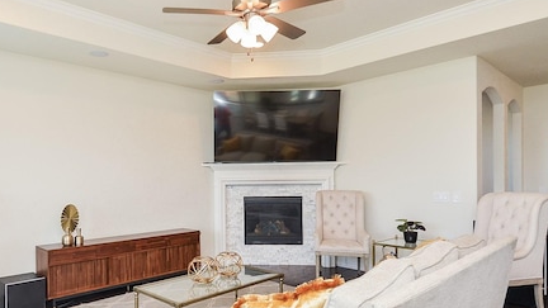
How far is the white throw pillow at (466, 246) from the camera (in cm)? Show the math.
Edge pixels: (457, 253), (484, 240)
Real size ~ 19.5 cm
Size in pixels = sqrt((484 - 457)**2 + (253 - 240)**2) = 30 px
Focal length ~ 410 px
Distance from the camera = focal length * real size / size in pixels = 410 * 19.5 / 30 = 266.5 cm
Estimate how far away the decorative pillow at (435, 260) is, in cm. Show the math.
Edge pixels: (411, 265), (457, 246)
Real size ~ 27.0 cm
Size in pixels = sqrt((457 - 411)**2 + (265 - 246)**2) = 50 px
Distance from the camera = focal length * real size / size in pixels = 410 * 27.0 / 50 = 221.4 cm
